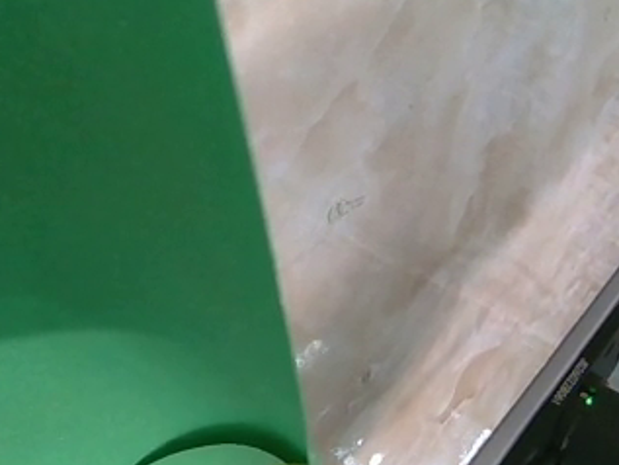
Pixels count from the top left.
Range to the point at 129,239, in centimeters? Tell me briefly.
The camera sees the point at 129,239 at a depth of 10.7 centimeters.
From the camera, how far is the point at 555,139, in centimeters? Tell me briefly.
The point at 555,139 lies at roughly 27.9 centimeters from the camera.
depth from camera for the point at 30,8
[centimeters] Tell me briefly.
The camera is separated from the point at 30,8 by 8.4 centimeters.
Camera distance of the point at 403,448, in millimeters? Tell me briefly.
The distance between the lens and the point at 403,448 is 283 millimeters.
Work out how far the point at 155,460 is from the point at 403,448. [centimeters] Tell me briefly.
The distance from the point at 155,460 to the point at 403,448 is 16.5 centimeters.
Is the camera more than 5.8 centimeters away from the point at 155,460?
yes
